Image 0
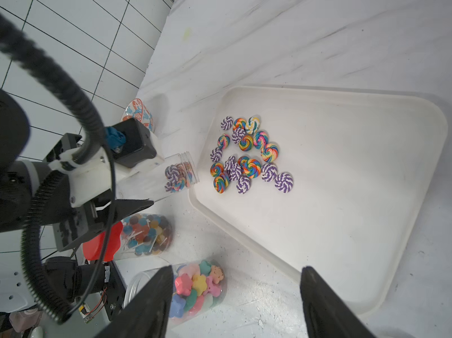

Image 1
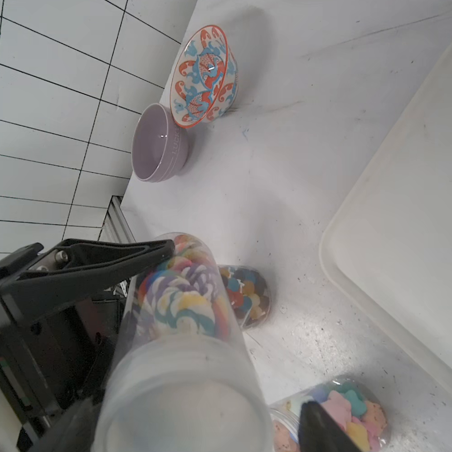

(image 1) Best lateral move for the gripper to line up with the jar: right.
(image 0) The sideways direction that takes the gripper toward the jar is left.
